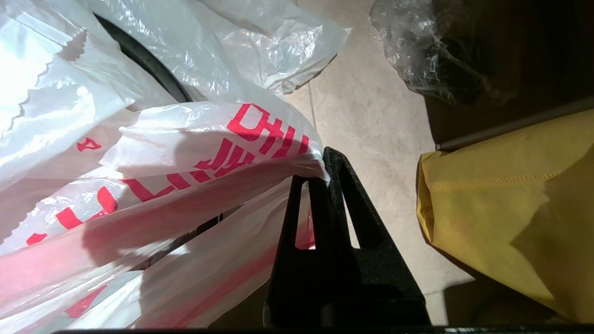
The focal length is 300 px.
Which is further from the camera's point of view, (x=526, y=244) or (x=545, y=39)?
(x=545, y=39)

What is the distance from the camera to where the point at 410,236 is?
49.3cm

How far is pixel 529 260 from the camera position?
378 millimetres

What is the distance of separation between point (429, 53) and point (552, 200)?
278mm

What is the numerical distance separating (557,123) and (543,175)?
0.06 meters

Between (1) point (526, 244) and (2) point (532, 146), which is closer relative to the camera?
(2) point (532, 146)

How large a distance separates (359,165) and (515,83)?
268 millimetres

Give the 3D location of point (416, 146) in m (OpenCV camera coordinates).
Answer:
(0.208, -0.040, 0.523)

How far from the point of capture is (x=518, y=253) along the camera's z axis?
387mm

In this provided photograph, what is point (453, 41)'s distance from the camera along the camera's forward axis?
47.0cm

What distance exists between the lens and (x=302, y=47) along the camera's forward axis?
1.350 ft

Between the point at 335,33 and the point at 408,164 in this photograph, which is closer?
the point at 335,33

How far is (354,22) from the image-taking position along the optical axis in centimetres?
52.4

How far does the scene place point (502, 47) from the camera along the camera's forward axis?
464 mm

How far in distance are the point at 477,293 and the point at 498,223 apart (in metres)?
0.18

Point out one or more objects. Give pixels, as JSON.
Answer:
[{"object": "red-lettered bag", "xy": [208, 148]}]

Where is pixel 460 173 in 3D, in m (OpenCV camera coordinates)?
(0.231, 0.005, 0.422)

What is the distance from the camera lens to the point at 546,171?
324mm
